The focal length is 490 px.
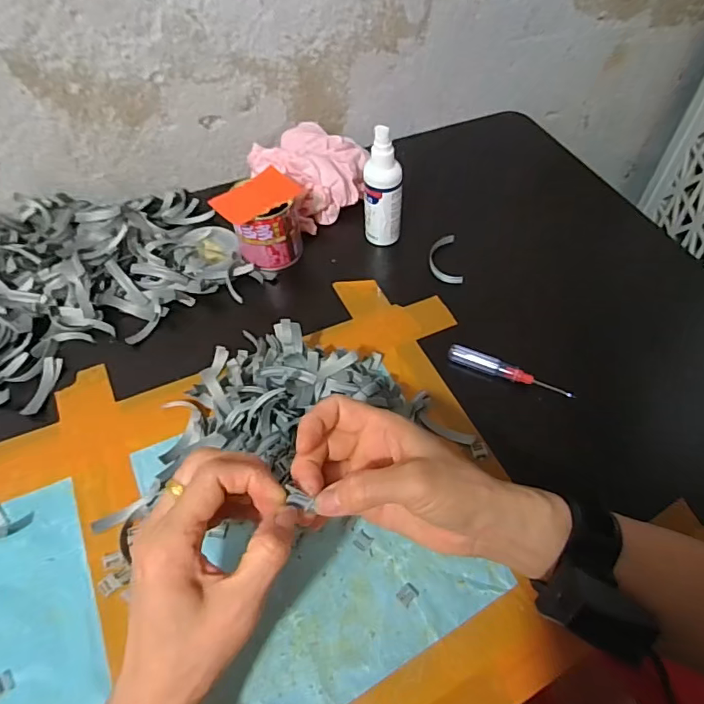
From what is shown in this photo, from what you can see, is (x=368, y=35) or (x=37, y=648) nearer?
(x=37, y=648)

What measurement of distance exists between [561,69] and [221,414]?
0.69 meters

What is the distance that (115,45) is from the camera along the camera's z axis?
48.6 centimetres

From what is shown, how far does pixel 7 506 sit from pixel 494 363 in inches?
15.81

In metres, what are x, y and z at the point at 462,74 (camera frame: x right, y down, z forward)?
(0.154, -0.373, 0.642)

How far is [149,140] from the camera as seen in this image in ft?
1.84

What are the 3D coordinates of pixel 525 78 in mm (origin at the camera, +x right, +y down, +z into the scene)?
(259, -401, 686)

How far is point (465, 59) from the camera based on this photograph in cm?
62.7

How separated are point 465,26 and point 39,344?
58.9 cm

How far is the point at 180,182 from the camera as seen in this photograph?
1.982 ft

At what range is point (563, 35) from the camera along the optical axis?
0.66m

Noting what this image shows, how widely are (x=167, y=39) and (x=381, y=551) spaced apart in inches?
19.99

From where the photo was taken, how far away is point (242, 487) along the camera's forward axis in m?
0.27

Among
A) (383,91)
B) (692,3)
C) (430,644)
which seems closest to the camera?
(430,644)

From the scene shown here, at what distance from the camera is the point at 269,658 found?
0.33 meters

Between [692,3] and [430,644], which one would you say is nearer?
[430,644]

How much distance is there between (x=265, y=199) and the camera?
0.49 meters

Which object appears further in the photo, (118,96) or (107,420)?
(118,96)

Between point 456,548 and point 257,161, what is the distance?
0.46 meters

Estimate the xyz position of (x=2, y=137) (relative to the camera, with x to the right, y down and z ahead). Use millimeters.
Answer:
(-321, -202, 509)

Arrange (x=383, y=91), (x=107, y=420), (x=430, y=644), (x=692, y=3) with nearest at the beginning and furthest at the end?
1. (x=430, y=644)
2. (x=107, y=420)
3. (x=383, y=91)
4. (x=692, y=3)

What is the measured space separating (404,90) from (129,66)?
0.31 m

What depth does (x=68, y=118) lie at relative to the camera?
0.52 meters
